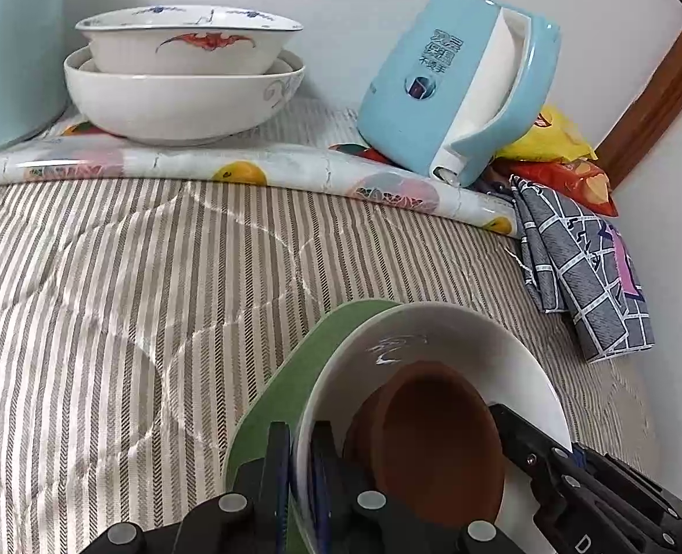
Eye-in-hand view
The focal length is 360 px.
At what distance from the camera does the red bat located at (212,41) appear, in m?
0.176 meters
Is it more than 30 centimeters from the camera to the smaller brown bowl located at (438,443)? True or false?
false
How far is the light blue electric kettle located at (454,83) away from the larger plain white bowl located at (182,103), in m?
0.217 meters
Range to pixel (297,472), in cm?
8.5 centimeters
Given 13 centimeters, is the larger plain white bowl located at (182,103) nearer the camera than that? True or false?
false
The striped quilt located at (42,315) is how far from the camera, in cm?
14.3 centimeters
